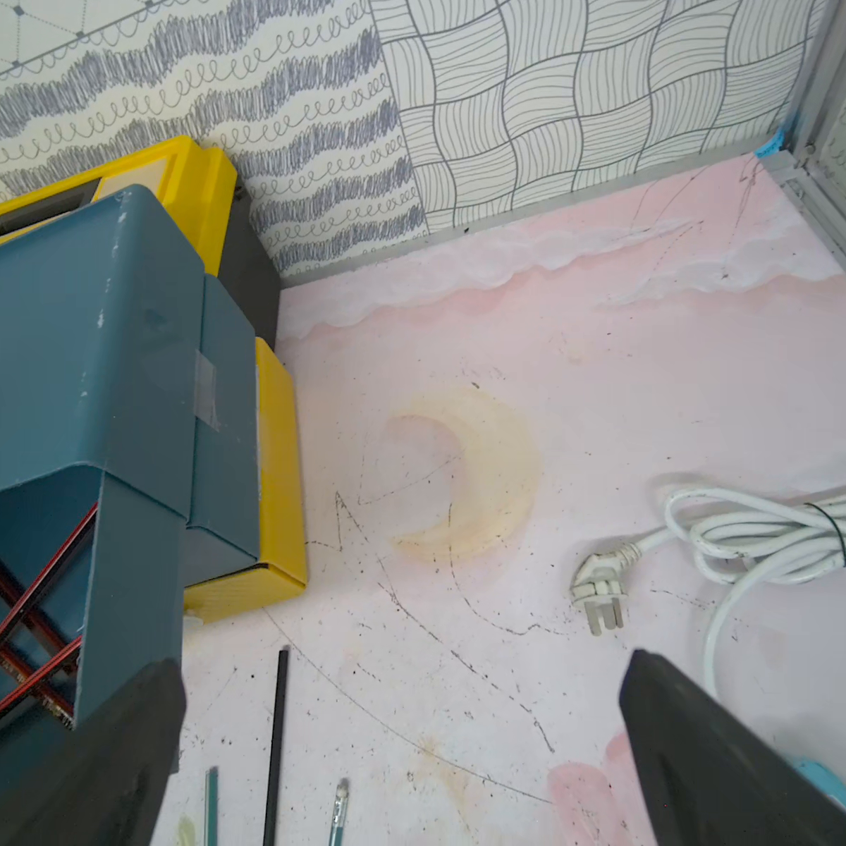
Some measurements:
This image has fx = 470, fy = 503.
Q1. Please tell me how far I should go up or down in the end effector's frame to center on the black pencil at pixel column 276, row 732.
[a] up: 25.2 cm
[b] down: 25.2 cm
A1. [b] down: 25.2 cm

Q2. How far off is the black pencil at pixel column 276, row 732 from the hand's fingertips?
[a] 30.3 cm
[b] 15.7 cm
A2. [a] 30.3 cm

